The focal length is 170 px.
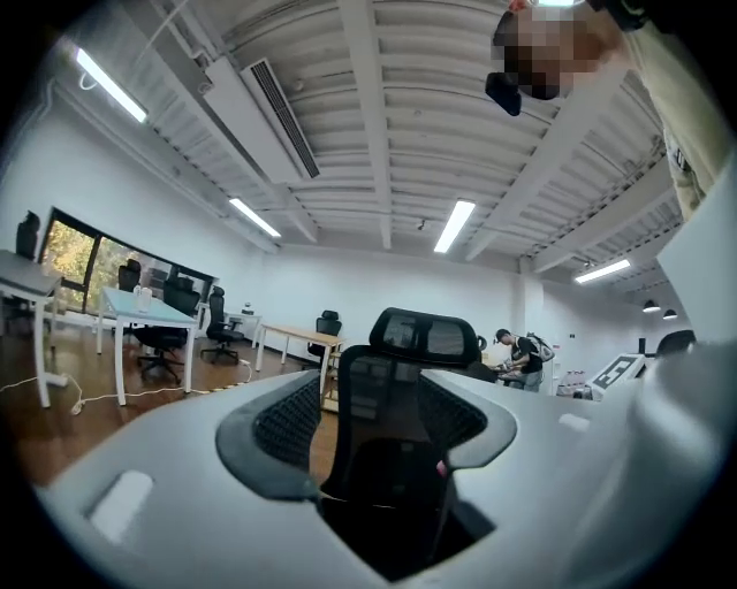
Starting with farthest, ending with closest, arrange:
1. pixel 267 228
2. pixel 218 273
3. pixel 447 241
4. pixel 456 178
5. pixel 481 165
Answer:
pixel 218 273 > pixel 267 228 > pixel 447 241 > pixel 456 178 > pixel 481 165

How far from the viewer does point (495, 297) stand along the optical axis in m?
3.121

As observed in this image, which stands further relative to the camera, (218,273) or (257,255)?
(257,255)

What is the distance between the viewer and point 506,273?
10.437ft

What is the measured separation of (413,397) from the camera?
18.88 inches

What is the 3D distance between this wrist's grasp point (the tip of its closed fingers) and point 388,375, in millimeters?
461

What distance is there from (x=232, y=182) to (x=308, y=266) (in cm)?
227.8

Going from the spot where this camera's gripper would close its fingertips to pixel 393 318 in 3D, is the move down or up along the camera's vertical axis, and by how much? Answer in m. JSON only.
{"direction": "down", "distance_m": 0.046}

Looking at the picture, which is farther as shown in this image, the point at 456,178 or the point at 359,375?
the point at 456,178

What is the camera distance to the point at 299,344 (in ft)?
11.365

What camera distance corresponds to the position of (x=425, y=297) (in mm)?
3309

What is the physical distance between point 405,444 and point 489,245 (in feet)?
12.578

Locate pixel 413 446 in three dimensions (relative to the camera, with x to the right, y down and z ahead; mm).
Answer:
(130, 483, 409)

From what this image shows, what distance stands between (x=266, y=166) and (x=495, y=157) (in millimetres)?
2619

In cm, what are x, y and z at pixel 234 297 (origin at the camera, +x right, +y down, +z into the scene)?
(-349.7, 24.3, 378.0)

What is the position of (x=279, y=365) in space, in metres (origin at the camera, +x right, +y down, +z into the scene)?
(-1.665, 1.409, 2.790)

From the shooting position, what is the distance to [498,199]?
75.75 inches

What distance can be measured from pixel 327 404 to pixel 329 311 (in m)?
1.979

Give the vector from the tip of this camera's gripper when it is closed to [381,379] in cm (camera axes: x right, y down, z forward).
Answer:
(2.6, 23.3, 39.6)

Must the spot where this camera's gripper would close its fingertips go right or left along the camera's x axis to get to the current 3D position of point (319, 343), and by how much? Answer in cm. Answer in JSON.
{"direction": "left", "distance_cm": 69.5}

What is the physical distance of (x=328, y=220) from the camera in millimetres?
3383

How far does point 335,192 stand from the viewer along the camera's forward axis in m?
2.472

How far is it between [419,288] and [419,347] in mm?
2942

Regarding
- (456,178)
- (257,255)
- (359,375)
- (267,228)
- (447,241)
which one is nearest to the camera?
(359,375)

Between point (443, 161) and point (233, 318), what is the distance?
4.140 metres

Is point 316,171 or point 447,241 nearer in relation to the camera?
point 316,171

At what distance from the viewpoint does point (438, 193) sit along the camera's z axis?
2.184 meters
